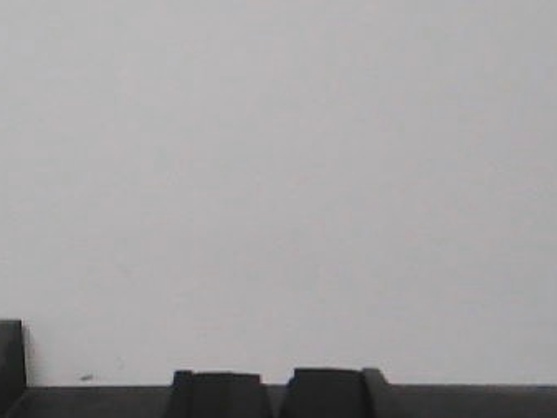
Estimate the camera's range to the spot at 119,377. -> 807 millimetres
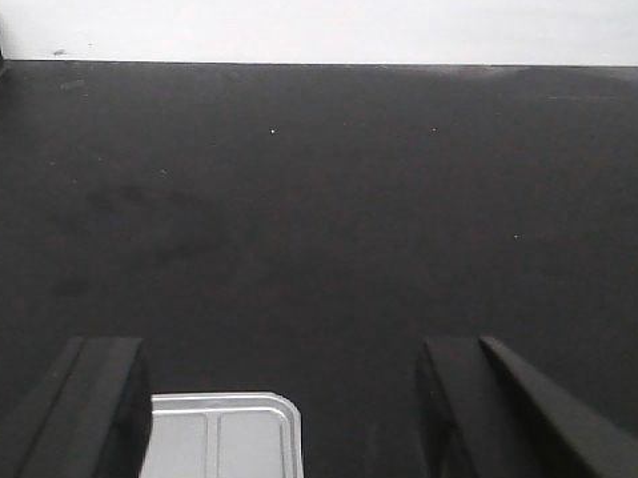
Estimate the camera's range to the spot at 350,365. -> 442 millimetres
